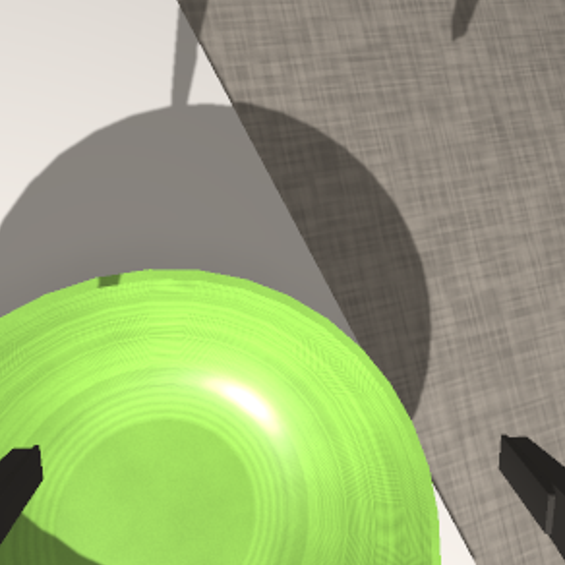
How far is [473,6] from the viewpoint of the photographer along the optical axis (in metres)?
0.259

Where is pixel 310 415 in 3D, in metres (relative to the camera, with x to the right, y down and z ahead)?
(0.010, 0.047, 0.195)

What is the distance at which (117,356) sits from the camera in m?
0.181

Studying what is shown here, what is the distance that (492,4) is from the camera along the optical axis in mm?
263

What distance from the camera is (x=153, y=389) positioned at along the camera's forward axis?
19.3cm

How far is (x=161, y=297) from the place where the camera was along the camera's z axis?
166 mm

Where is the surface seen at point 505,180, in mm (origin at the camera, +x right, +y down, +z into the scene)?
(105, -48, 254)

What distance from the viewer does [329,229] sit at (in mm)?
226

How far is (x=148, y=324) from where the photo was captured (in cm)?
17.6

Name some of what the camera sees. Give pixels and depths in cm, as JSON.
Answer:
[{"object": "bowl", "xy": [157, 550], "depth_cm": 19.0}]

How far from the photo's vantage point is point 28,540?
0.583 ft
